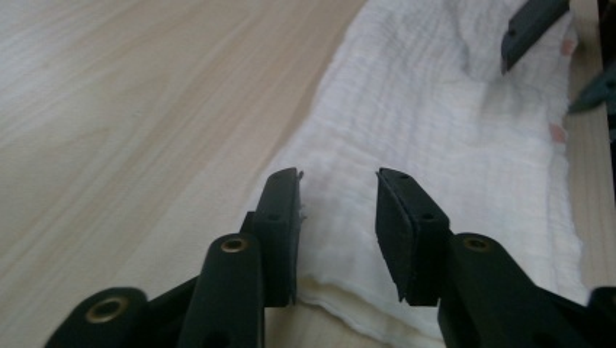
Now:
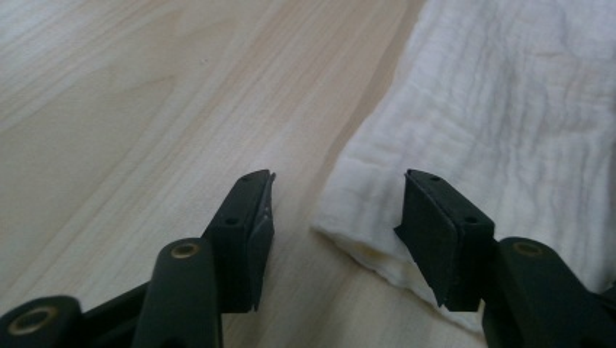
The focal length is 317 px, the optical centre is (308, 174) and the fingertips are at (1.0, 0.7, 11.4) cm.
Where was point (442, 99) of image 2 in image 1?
[345, 128]
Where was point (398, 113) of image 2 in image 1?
[305, 144]
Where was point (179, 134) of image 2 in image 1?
[109, 179]
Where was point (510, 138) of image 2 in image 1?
[417, 157]
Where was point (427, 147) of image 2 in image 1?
[333, 172]
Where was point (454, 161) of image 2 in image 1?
[360, 183]
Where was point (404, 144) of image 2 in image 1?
[311, 172]
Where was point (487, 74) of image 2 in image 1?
[391, 103]
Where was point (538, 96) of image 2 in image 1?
[443, 118]
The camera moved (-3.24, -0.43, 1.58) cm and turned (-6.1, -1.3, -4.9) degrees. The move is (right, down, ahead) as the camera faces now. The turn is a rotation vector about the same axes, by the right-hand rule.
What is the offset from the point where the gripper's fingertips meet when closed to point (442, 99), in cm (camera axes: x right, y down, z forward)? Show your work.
Same point in image 1: (345, 128)
Lens distortion: small
With the camera's turn undone = (345, 128) rotated by (6.1, 1.3, 4.9) degrees = (359, 96)
Disparity in x = 359 - 442 = -83 px
Pixels from centre = 359 - 308 = 51 px
Depth = (focal length · move right - pixels from centre · move ahead) / disparity = (317 · (-3.24) - 51 · 1.58) / (-83) = (-1027.08 - 80.58) / (-83) = -1107.66 / (-83) = 13.3 cm
Right of the camera = (x - centre x) · depth / focal length = (442 - 308) · 13.3 / 317 = 5.6 cm
Down from the camera = (y - centre y) · depth / focal length = (99 - 174) · 13.3 / 317 = -3.1 cm
From the fingertips = (right, down, depth) - fingertips = (5.6, -3.1, 13.3) - (1.0, 0.7, 11.4) = (4.6, -3.8, 1.9) cm
Between the fingers? no
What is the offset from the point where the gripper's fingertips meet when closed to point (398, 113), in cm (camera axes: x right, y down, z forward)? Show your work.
Same point in image 1: (305, 144)
Lens distortion: small
With the camera's turn undone = (305, 144) rotated by (6.1, 1.3, 4.9) degrees = (316, 110)
Disparity in x = 316 - 398 = -82 px
Pixels from centre = 316 - 308 = 8 px
Depth = (focal length · move right - pixels from centre · move ahead) / disparity = (317 · (-3.24) - 8 · 1.58) / (-82) = (-1027.08 - 12.64) / (-82) = -1039.72 / (-82) = 12.7 cm
Right of the camera = (x - centre x) · depth / focal length = (398 - 308) · 12.7 / 317 = 3.6 cm
Down from the camera = (y - centre y) · depth / focal length = (113 - 174) · 12.7 / 317 = -2.4 cm
From the fingertips = (right, down, depth) - fingertips = (3.6, -2.4, 12.7) - (1.0, 0.7, 11.4) = (2.6, -3.1, 1.3) cm
Between the fingers? no
